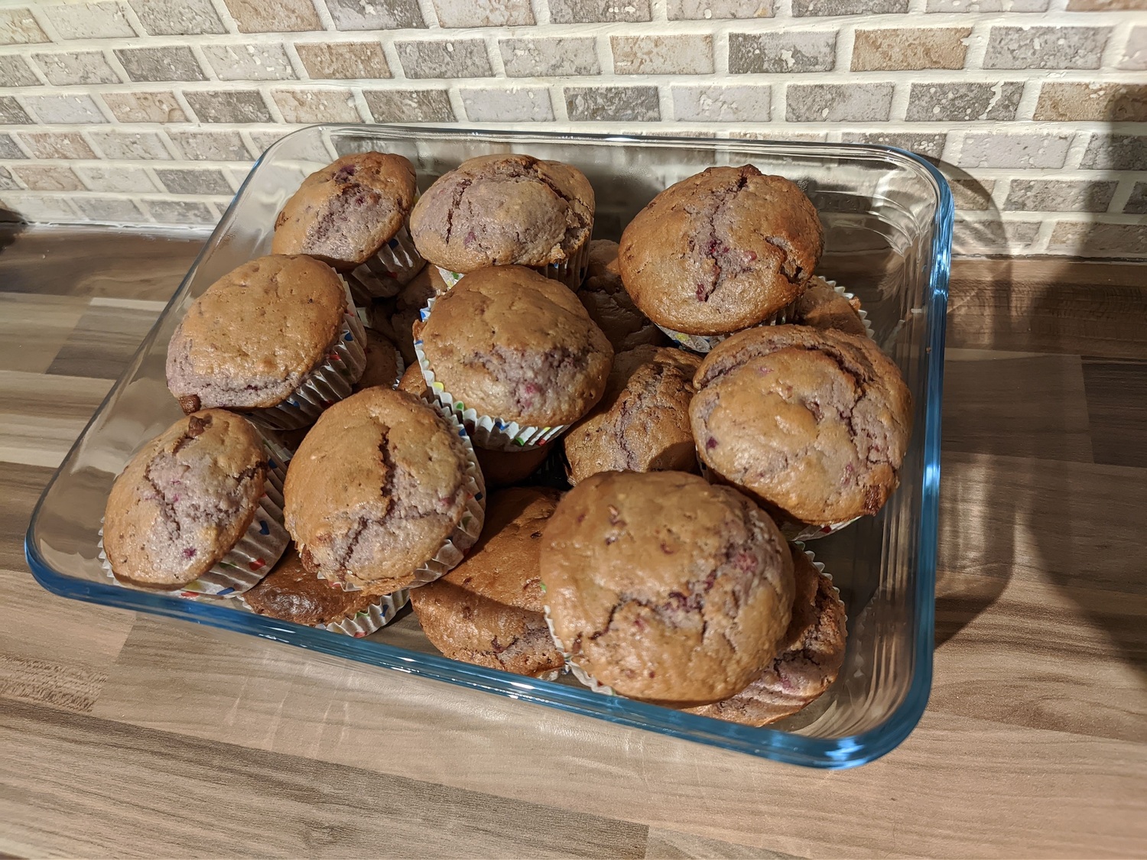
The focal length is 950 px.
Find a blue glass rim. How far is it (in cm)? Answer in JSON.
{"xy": [547, 688], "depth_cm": 27.0}
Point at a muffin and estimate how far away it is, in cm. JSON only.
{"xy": [665, 586], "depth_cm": 26.6}
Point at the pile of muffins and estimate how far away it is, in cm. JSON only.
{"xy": [531, 428], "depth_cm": 32.2}
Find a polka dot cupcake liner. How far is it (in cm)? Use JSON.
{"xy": [247, 546], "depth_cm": 32.7}
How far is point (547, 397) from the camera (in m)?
0.312
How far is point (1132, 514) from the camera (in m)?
0.340
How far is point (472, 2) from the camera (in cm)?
37.0
